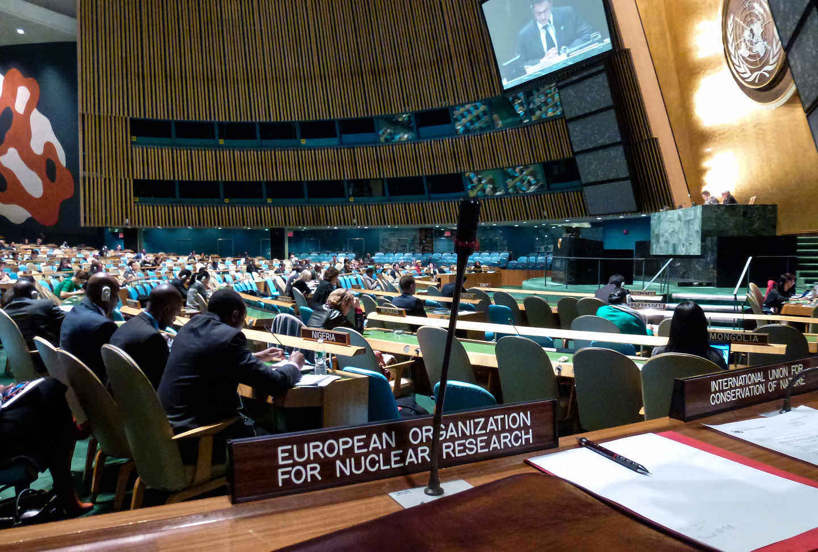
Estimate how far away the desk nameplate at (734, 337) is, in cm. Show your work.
Endpoints: (708, 336), (768, 339)
Real span ≈ 35.0 cm
Apparent span = √((768 − 708)² + (339 − 336)²) = 60 px
Focal length ≈ 510 px
Depth = focal length × real span / apparent span = 510 × 35.0 / 60 = 297.5 cm
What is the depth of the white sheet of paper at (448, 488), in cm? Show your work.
Endpoints: (395, 501), (471, 485)
Real span ≈ 12.7 cm
Apparent span = √((471 − 395)² + (501 − 485)²) = 78 px
Depth = focal length × real span / apparent span = 510 × 12.7 / 78 = 83.0 cm
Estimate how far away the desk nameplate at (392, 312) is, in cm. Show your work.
Endpoints: (375, 310), (405, 312)
Real span ≈ 30.5 cm
Apparent span = √((405 − 375)² + (312 − 310)²) = 30 px
Depth = focal length × real span / apparent span = 510 × 30.5 / 30 = 518.5 cm
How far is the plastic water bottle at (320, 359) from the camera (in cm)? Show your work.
Endpoints: (320, 338), (320, 375)
Real span ≈ 21.2 cm
Apparent span = 375 − 338 = 37 px
Depth = focal length × real span / apparent span = 510 × 21.2 / 37 = 292.2 cm
